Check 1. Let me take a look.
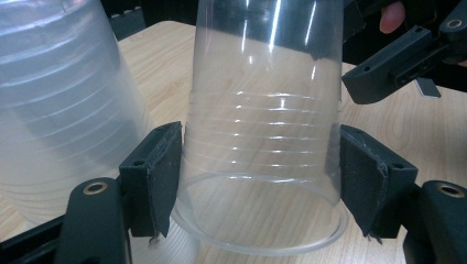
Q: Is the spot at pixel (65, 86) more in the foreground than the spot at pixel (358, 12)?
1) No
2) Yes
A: 2
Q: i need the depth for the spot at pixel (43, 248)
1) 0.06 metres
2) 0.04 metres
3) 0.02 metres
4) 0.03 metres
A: 1
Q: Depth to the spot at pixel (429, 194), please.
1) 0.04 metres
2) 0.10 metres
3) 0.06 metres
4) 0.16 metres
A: 3
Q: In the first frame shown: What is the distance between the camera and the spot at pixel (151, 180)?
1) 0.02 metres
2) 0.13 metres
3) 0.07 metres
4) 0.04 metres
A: 3
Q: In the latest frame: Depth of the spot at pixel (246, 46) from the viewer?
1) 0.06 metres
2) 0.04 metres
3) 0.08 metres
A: 3
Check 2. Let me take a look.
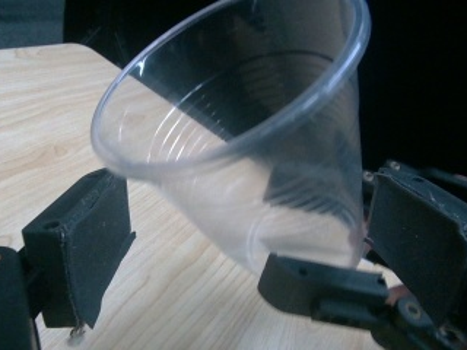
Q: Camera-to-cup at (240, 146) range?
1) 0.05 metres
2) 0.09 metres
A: 1
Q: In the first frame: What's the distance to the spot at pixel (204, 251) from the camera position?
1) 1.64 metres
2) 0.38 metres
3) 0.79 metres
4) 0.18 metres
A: 4
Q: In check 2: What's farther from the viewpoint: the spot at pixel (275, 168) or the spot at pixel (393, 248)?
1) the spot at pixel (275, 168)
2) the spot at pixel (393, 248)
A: 2
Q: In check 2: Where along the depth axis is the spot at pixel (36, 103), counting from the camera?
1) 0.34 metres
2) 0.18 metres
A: 1
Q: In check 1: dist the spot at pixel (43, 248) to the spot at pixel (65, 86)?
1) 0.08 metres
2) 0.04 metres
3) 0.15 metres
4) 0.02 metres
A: 2
